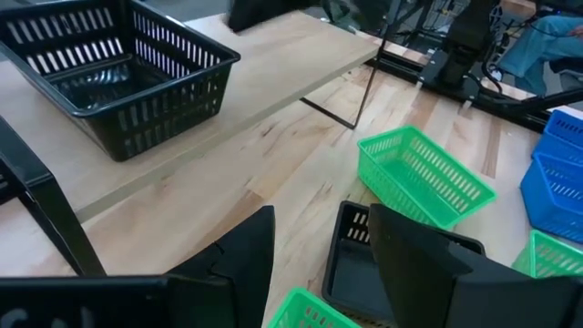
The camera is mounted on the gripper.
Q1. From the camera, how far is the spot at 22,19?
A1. 23 centimetres

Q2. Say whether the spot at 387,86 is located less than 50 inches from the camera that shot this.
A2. yes

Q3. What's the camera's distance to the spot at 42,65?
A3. 25 centimetres

